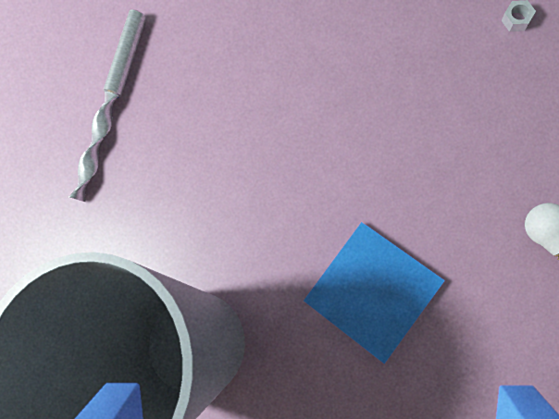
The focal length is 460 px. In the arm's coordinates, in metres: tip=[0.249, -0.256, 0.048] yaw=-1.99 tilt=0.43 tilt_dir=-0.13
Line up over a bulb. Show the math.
Bulb: pixel (558, 237)
Where the gripper would land: (351, 350)
Error right in the image ≈ 0.091 m
Error up in the image ≈ 0.051 m
Image right, in the arm's axes = (cos(yaw), sin(yaw)) = (cos(-1.99), sin(-1.99)) = (-0.407, -0.913)
Image up, in the arm's axes = (-sin(yaw), cos(yaw)) = (0.913, -0.407)
Move = error right × image right + error up × image up = 0.091 × (-0.407, -0.913) + 0.051 × (0.913, -0.407) = (0.010, -0.104) m
Target = tip + move = (0.249, -0.256) + (0.010, -0.104) = (0.259, -0.360) m
Distance to move = √(0.010² + (-0.104)²) = 0.104 m
Lined up to begin with (within 0.02 m)? 0.104 ≥ 0.02, so no
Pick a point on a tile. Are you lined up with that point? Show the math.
Tile: pixel (373, 291)
Where the gripper would land: (351, 350)
Error right in the image ≈ 0.011 m
Error up in the image ≈ 0.027 m
Image right, in the arm's axes = (cos(yaw), sin(yaw)) = (cos(-1.99), sin(-1.99)) = (-0.407, -0.913)
Image up, in the arm's axes = (-sin(yaw), cos(yaw)) = (0.913, -0.407)
Move = error right × image right + error up × image up = 0.011 × (-0.407, -0.913) + 0.027 × (0.913, -0.407) = (0.020, -0.021) m
Target = tip + move = (0.249, -0.256) + (0.020, -0.021) = (0.269, -0.277) m
Distance to move = √(0.020² + (-0.021)²) = 0.029 m
Lined up (within 0.02 m)? 0.029 ≥ 0.02, so no
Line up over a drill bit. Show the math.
Drill bit: pixel (111, 94)
Where the gripper would land: (351, 350)
Error right in the image ≈ -0.131 m
Error up in the image ≈ 0.137 m
Image right, in the arm's axes = (cos(yaw), sin(yaw)) = (cos(-1.99), sin(-1.99)) = (-0.407, -0.913)
Image up, in the arm's axes = (-sin(yaw), cos(yaw)) = (0.913, -0.407)
Move = error right × image right + error up × image up = -0.131 × (-0.407, -0.913) + 0.137 × (0.913, -0.407) = (0.178, 0.064) m
Target = tip + move = (0.249, -0.256) + (0.178, 0.064) = (0.427, -0.192) m
Distance to move = √(0.178² + 0.064²) = 0.189 m
Lined up to begin with (within 0.02 m)? 0.189 ≥ 0.02, so no
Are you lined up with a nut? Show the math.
Nut: pixel (518, 8)
Where the gripper would land: (351, 350)
Error right in the image ≈ 0.089 m
Error up in the image ≈ 0.170 m
Image right, in the arm's axes = (cos(yaw), sin(yaw)) = (cos(-1.99), sin(-1.99)) = (-0.407, -0.913)
Image up, in the arm's axes = (-sin(yaw), cos(yaw)) = (0.913, -0.407)
Move = error right × image right + error up × image up = 0.089 × (-0.407, -0.913) + 0.170 × (0.913, -0.407) = (0.119, -0.150) m
Target = tip + move = (0.249, -0.256) + (0.119, -0.150) = (0.368, -0.406) m
Distance to move = √(0.119² + (-0.150)²) = 0.191 m
Lined up (within 0.02 m)? 0.191 ≥ 0.02, so no
